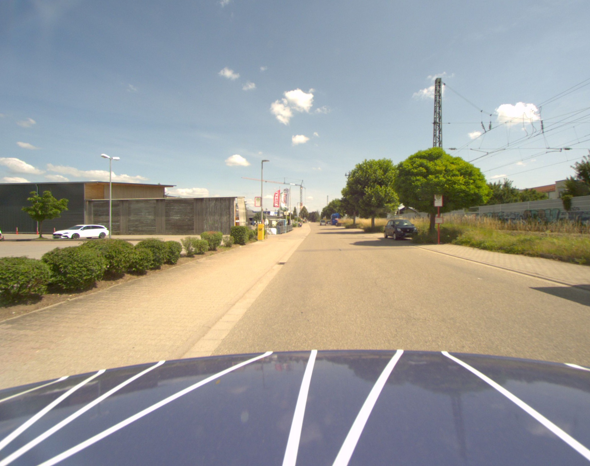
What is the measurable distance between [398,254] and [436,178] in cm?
546

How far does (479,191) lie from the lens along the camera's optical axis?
1323 cm

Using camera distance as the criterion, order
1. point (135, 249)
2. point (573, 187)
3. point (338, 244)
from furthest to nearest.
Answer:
point (573, 187) → point (338, 244) → point (135, 249)

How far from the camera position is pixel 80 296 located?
17.8 feet

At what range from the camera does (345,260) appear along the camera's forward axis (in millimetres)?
10601

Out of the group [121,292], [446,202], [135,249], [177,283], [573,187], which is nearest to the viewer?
[121,292]

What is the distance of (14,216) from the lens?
134 feet

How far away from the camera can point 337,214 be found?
252ft

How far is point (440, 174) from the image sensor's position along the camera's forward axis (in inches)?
535

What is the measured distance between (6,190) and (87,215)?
14.2 metres

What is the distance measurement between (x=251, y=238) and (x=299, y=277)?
36.7 feet

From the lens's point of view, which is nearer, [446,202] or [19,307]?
[19,307]

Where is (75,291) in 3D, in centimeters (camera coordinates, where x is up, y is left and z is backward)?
(-110, 418, -529)

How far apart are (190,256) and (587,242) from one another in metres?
14.4

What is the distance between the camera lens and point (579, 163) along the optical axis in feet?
83.5

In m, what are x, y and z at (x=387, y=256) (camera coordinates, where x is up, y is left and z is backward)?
(-1.07, -4.25, -11.22)

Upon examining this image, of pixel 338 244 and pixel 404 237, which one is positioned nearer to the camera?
pixel 404 237

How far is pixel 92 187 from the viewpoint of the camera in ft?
127

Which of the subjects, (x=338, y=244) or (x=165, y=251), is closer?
(x=165, y=251)

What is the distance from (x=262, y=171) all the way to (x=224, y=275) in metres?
13.7

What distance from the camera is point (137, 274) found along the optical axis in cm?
691

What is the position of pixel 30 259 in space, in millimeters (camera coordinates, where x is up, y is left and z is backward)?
(-1088, 11029, -11686)

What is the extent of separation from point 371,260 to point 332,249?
16.4 feet
